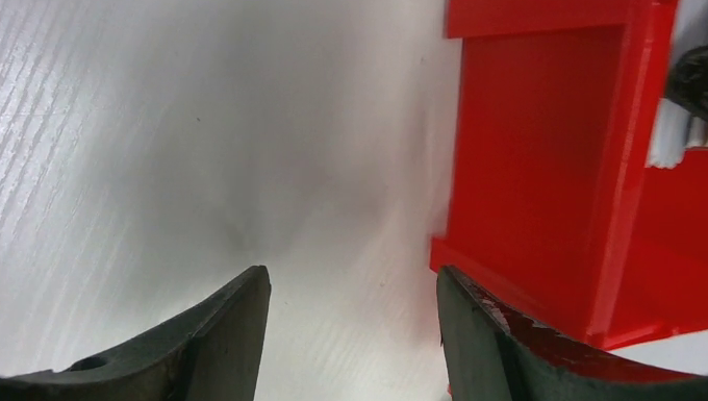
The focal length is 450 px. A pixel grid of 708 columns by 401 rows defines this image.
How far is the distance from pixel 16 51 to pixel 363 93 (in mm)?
99

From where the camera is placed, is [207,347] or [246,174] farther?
[246,174]

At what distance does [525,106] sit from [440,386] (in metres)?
0.139

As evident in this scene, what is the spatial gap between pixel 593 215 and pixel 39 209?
0.150m

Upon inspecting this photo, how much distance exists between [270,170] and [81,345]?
0.263 ft

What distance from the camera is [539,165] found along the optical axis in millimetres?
135

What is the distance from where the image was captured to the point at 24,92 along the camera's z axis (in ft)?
0.385

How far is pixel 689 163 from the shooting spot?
19.1 cm

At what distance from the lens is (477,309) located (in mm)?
99

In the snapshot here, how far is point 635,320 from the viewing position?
0.200 metres

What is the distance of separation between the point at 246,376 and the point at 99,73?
90mm

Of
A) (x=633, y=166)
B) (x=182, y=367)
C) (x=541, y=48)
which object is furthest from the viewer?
(x=541, y=48)

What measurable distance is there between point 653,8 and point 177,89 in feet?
0.402

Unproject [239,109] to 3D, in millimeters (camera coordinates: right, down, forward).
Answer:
(-36, -28, 142)

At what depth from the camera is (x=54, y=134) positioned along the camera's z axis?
0.122 m

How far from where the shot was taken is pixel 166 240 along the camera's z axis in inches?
5.56

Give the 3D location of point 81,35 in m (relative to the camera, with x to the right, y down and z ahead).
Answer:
(-0.072, -0.043, 0.120)

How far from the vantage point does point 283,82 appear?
0.145m

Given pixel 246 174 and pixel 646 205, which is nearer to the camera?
pixel 246 174

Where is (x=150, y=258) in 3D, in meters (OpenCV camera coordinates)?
(-0.064, 0.018, 0.140)

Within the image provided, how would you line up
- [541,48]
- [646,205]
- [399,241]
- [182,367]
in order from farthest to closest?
[646,205] → [399,241] → [541,48] → [182,367]

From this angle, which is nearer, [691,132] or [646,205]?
[691,132]

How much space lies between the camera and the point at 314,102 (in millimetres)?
151
